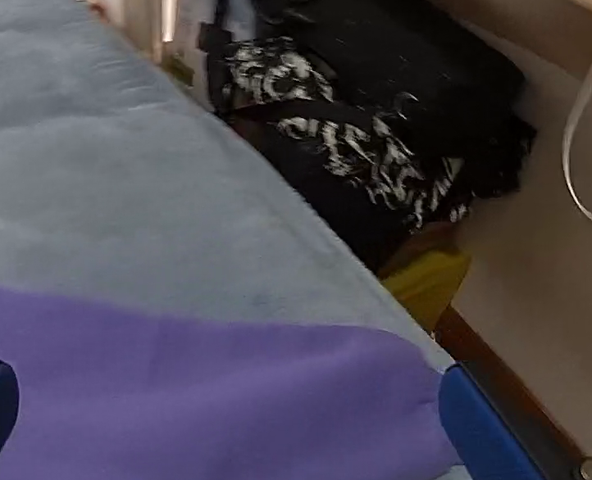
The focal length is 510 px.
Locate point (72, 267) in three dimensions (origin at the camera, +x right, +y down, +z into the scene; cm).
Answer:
(-17.0, 2.2, 35.7)

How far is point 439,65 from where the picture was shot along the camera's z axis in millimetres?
658

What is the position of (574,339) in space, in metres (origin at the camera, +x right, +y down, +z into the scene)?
(0.511, 0.183, 0.802)

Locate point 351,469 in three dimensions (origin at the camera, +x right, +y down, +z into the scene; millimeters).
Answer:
(35, 132, 267)

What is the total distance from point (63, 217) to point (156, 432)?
0.225 m

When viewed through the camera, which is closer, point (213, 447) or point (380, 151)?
point (213, 447)

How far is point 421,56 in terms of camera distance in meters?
0.667

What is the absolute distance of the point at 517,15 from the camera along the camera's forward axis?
2.326ft

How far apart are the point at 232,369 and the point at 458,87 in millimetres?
525

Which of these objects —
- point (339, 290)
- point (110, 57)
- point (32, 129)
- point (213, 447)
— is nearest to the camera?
point (213, 447)

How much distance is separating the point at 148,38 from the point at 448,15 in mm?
768

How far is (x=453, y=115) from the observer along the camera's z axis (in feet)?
2.254

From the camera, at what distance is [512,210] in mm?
862

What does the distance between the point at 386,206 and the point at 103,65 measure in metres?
0.456

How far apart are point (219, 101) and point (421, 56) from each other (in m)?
0.436

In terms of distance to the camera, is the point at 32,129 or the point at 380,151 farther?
the point at 380,151

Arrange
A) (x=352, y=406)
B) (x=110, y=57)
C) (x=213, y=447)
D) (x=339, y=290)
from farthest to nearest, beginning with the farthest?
(x=110, y=57)
(x=339, y=290)
(x=352, y=406)
(x=213, y=447)

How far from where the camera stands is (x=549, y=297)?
0.834 m

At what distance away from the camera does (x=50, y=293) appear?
330mm

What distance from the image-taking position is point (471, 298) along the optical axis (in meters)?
0.992

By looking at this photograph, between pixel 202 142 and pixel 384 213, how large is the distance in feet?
1.071

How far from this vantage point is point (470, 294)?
99.4cm

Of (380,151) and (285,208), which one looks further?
(380,151)
